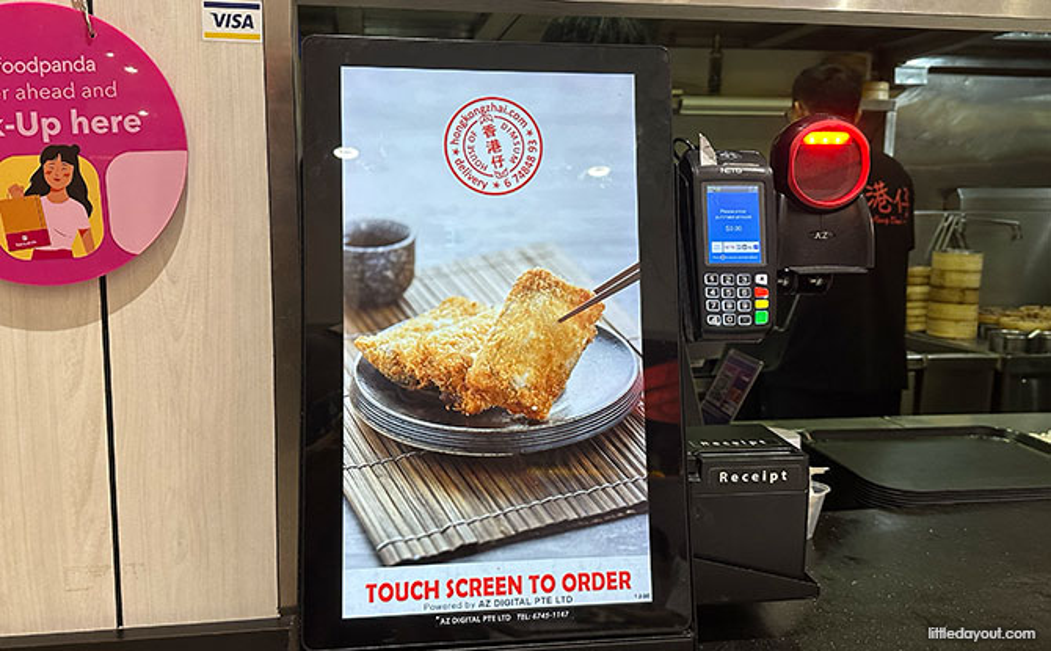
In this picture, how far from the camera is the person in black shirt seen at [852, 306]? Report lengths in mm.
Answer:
3016
